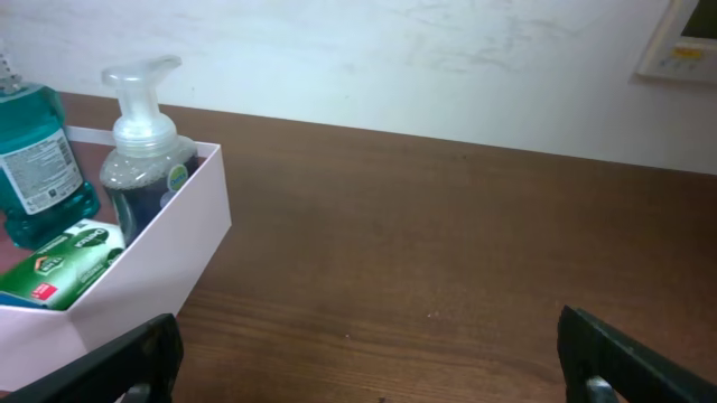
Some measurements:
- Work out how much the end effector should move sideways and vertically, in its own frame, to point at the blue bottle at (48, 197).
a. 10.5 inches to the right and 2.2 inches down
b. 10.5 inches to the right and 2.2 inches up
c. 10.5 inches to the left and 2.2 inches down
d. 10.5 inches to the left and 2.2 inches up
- c. 10.5 inches to the left and 2.2 inches down
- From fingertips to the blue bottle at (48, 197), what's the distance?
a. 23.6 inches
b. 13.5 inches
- b. 13.5 inches
